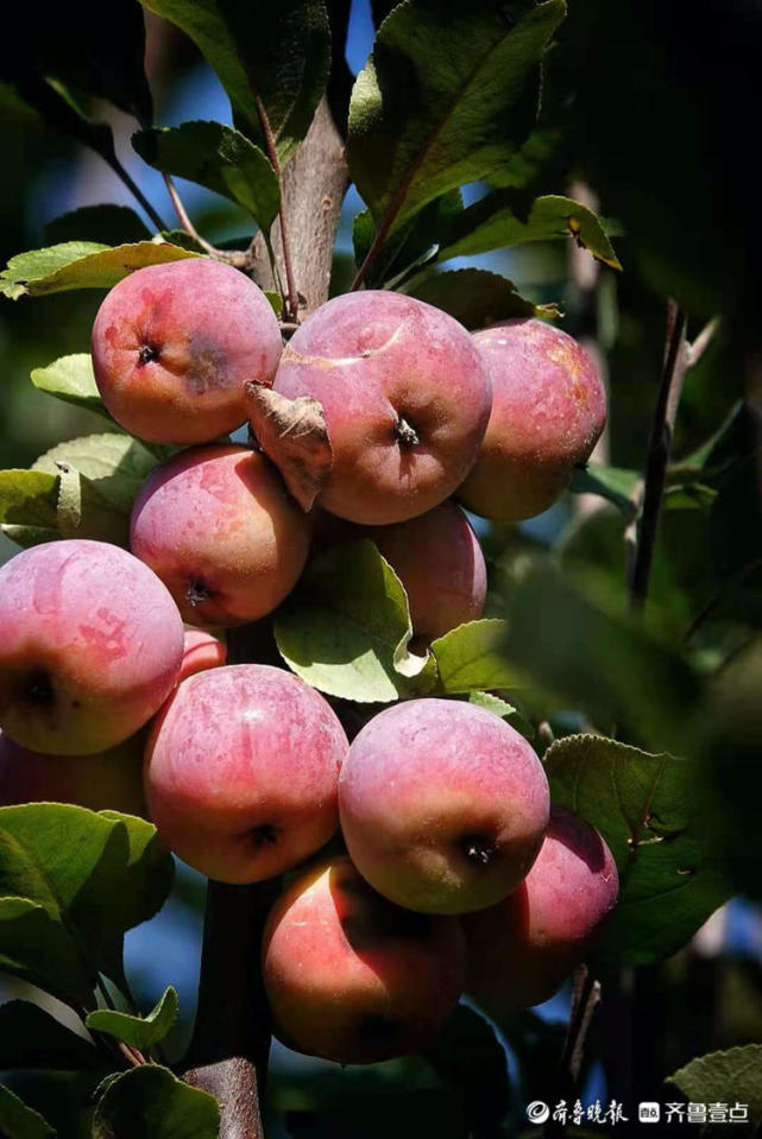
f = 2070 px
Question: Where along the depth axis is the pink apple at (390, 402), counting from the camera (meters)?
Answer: 0.549 m

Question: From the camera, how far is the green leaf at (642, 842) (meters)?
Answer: 0.584 m

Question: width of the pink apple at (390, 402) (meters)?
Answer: 0.061 m

